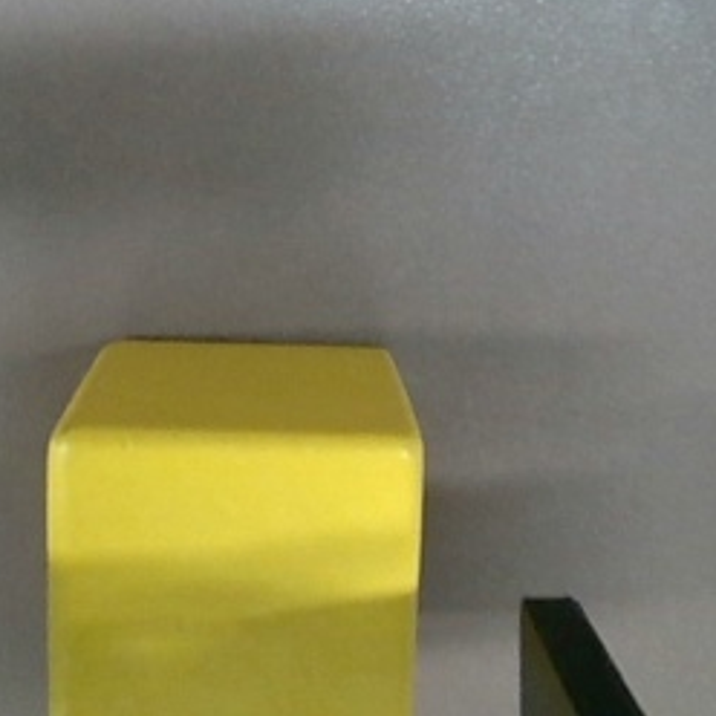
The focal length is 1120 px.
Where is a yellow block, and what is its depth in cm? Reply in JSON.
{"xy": [232, 483], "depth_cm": 14.9}
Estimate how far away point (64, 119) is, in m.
0.188
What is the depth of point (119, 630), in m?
0.151
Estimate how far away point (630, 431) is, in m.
0.194
